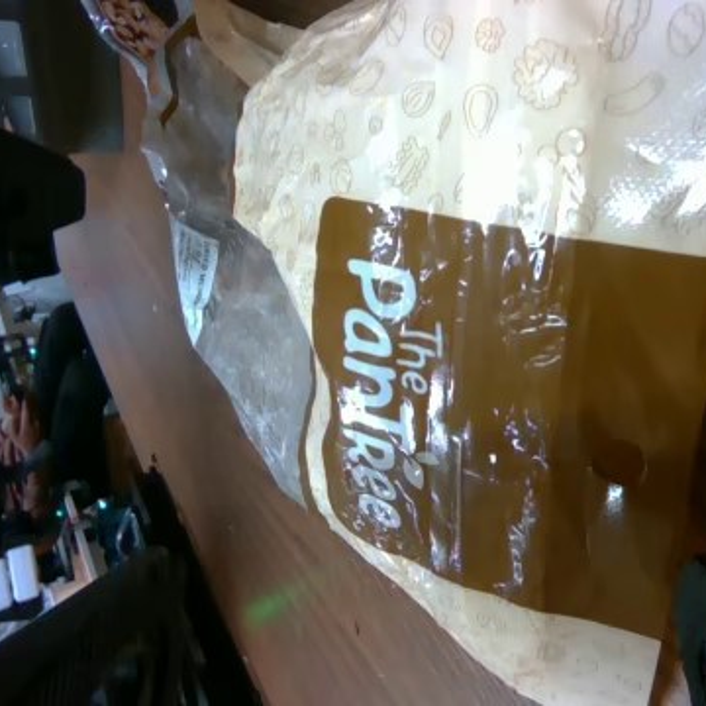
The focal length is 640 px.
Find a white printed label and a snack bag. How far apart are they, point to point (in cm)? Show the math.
White printed label: pixel (197, 246), depth ≈ 19.3 cm
Snack bag: pixel (501, 165), depth ≈ 9.5 cm
Gap in the image plane ≈ 8.4 cm
Depth gap = 19.3 − 9.5 = 9.8 cm
Distance = √(gap in the image plane² + depth gap²) = √(8.4² + 9.8²) = 12.9 cm
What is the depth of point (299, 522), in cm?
26.9
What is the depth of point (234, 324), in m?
0.17
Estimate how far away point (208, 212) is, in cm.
18.6
